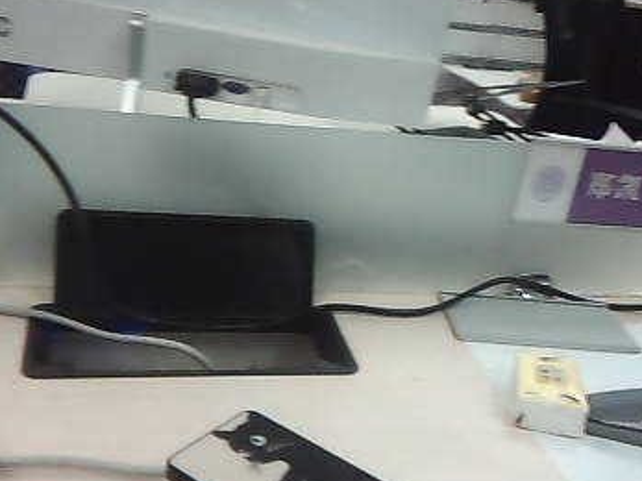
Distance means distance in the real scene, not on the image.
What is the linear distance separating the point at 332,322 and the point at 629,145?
0.345 metres

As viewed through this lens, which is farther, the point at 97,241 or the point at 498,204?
the point at 498,204

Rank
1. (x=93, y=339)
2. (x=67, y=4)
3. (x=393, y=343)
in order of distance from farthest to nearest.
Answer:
1. (x=67, y=4)
2. (x=393, y=343)
3. (x=93, y=339)

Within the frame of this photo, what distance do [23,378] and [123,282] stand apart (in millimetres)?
131

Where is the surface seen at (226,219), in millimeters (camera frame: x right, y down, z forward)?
(-85, -19, 759)

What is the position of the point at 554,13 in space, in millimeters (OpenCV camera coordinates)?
(625, -607, 2270)

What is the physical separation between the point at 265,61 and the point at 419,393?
391 mm

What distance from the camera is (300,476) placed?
0.492 metres

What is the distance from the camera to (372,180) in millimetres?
795

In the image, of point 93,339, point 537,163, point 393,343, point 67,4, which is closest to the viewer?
point 93,339

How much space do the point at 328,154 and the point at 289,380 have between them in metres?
0.219

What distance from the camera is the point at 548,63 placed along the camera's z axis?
2280mm

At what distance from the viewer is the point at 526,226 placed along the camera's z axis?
0.851m

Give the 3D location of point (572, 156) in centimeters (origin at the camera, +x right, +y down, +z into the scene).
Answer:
(24.6, -8.2, 81.9)

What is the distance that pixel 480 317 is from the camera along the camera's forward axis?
2.674 ft

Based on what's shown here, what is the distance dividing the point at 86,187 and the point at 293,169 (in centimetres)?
18.3

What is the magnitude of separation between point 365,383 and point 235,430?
18.3cm

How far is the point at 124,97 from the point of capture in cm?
87.4

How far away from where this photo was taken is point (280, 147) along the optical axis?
75.8 centimetres

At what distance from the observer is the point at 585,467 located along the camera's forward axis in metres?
0.616

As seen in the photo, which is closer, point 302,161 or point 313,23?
point 302,161

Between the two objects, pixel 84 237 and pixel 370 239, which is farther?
pixel 370 239

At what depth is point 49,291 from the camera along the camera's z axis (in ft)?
2.473
